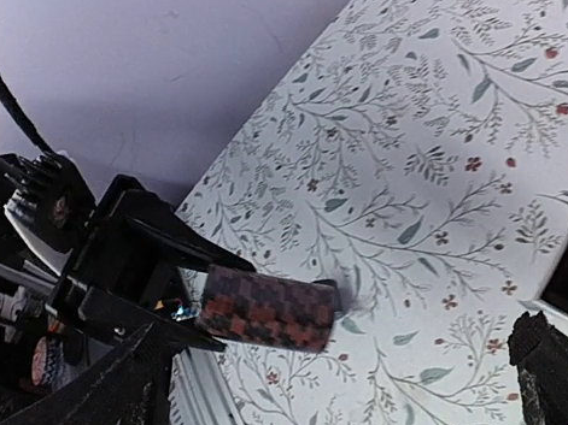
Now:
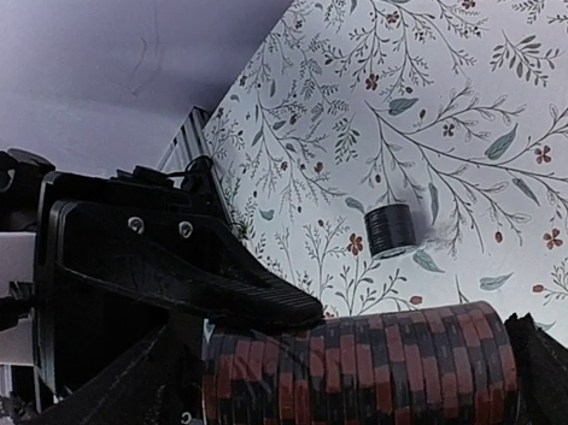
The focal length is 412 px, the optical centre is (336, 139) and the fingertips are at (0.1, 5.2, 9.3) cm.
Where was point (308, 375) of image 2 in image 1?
[245, 320]
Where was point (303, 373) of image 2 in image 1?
[242, 320]
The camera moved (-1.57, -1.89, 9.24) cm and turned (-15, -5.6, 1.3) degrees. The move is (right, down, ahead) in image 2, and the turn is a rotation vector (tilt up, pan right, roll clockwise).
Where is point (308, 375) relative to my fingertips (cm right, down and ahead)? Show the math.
Same point in image 1: (245, 320)
Lens distortion: noticeable, but triangulation still works here
Without the rotation = (245, 320) rotated by (15, 5.6, -1.3) degrees = (294, 202)
Parallax in y = 202 - 375 = -173 px
Pixels from centre = 202 - 139 = 63 px
Depth = (focal length * move down - pixels from centre * move ahead) / parallax = (412 * (-1.89) - 63 * 9.24) / (-173) = (-778.68 - 582.12) / (-173) = -1360.8 / (-173) = 7.9 cm
Right of the camera: about -0.6 cm
Down from the camera: about 5.1 cm
Offset = (right, down, depth) - fingertips = (-0.6, 5.1, 7.9) - (0.1, 5.2, 9.3) = (-0.7, -0.1, -1.4) cm
Between the fingers? yes
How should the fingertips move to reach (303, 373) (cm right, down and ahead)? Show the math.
Same point in image 1: (242, 320)
Lens distortion: noticeable, but triangulation still works here
Without the rotation = (242, 320) rotated by (15, 5.6, -1.3) degrees = (292, 202)
Parallax in y = 202 - 373 = -171 px
Pixels from centre = 202 - 139 = 63 px
Depth = (focal length * move down - pixels from centre * move ahead) / parallax = (412 * (-1.89) - 63 * 9.24) / (-171) = (-778.68 - 582.12) / (-171) = -1360.8 / (-171) = 8.0 cm
Right of the camera: about -0.7 cm
Down from the camera: about 5.1 cm
Offset = (right, down, depth) - fingertips = (-0.7, 5.1, 8.0) - (0.1, 5.2, 9.3) = (-0.8, -0.1, -1.3) cm
Between the fingers? yes
